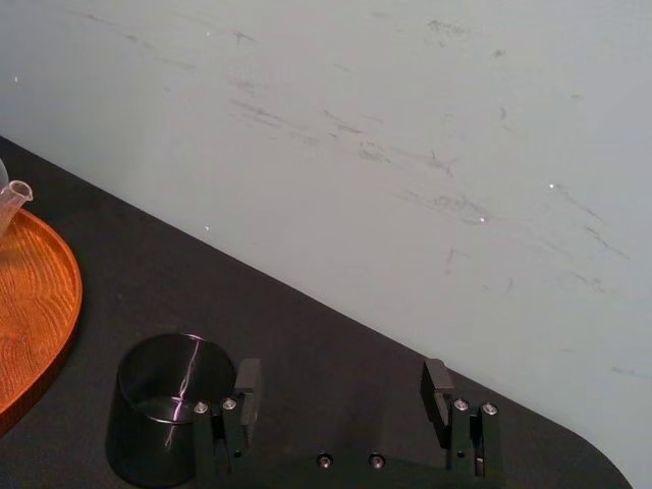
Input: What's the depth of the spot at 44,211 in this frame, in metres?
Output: 0.410 m.
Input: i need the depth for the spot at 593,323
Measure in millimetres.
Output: 385 mm.
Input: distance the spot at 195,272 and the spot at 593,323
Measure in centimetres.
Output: 39.7 cm.
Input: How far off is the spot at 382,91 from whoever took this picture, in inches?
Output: 14.6 in.
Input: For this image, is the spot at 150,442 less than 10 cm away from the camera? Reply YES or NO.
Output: NO.
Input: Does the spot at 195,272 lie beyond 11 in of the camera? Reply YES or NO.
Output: YES.
